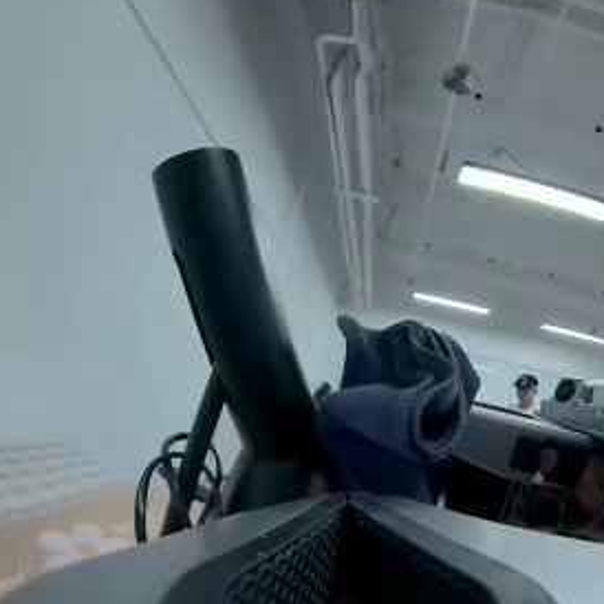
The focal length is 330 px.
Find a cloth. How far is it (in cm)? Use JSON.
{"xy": [393, 426], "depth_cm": 13.8}
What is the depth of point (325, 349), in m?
5.245
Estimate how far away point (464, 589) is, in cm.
6.6
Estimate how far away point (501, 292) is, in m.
5.337
